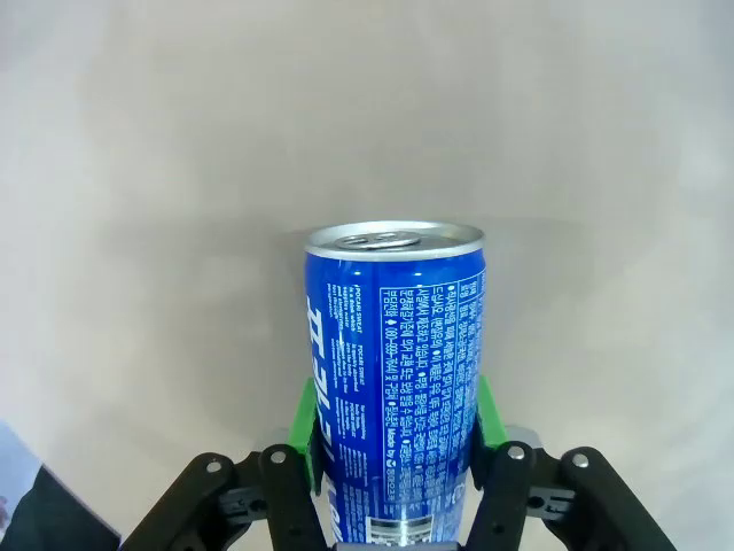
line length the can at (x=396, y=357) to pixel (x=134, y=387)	16.2 cm.
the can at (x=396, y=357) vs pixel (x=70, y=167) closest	The can at (x=396, y=357).
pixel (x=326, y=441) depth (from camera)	11.6 cm.
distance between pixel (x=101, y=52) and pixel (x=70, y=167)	5.7 cm.
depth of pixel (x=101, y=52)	14.3 cm.
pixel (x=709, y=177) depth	15.2 cm.
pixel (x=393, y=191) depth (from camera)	16.1 cm.
